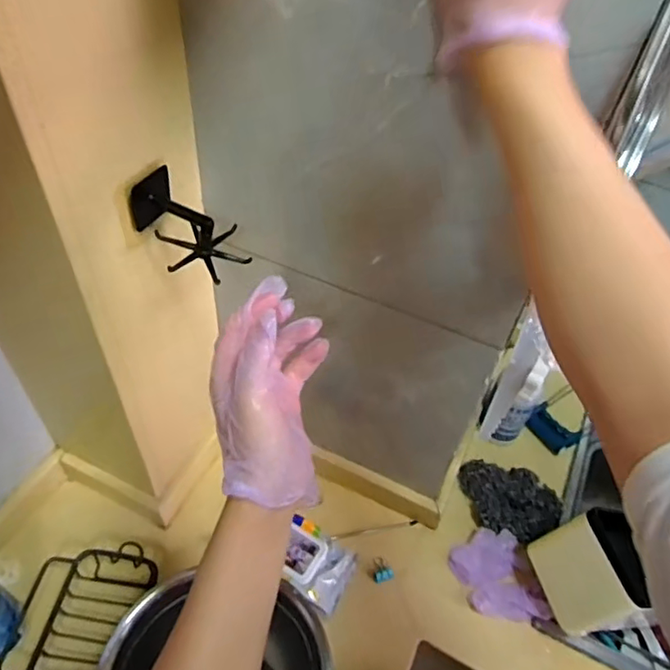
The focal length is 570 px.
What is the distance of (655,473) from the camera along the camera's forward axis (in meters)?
0.28

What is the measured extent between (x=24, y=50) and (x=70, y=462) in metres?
0.59

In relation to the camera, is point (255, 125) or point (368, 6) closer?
point (368, 6)

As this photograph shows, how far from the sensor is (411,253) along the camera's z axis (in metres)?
0.52

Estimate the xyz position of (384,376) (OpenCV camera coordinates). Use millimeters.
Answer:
(72, 60, 826)

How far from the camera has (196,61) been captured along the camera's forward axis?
48.9 cm

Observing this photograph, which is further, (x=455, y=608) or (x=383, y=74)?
(x=455, y=608)

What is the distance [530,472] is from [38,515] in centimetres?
68.7

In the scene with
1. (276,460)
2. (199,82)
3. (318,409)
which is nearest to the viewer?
(276,460)

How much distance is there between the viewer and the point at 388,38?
406 mm

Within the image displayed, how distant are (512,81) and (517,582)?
67.3 centimetres

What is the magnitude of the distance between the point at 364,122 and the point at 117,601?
0.65m

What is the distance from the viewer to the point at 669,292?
0.998ft

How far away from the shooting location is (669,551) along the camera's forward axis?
0.871ft

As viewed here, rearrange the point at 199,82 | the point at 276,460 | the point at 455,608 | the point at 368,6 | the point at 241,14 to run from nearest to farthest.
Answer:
the point at 276,460
the point at 368,6
the point at 241,14
the point at 199,82
the point at 455,608

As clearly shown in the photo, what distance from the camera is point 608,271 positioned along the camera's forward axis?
31.2 centimetres

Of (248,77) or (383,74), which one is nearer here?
(383,74)

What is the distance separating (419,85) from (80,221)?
27.8 centimetres

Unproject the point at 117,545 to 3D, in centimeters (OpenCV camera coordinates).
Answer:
(-29.5, 28.5, 77.6)

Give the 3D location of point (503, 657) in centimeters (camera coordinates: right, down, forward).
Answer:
(21.0, 40.1, 71.2)

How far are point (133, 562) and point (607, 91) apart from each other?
2.377 feet

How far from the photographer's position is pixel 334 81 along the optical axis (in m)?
0.44

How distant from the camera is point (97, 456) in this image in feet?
2.64
